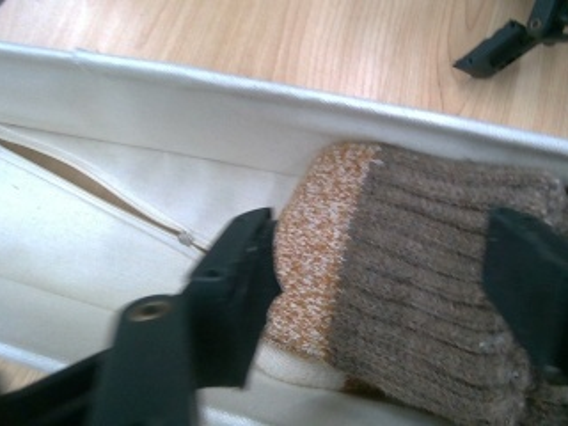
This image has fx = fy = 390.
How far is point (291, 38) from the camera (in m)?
0.256
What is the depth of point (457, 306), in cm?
12.9
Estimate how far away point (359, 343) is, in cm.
13.8
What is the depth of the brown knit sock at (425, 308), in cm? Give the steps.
Real size ≈ 8.8 cm
Opposite edges: (395, 398), (476, 163)
Size in the image = √((476 − 395)² + (398 − 163)²) = 249 px
Distance from the camera = focal length × real size / size in the image = 390 × 8.8 / 249 = 13.8 cm
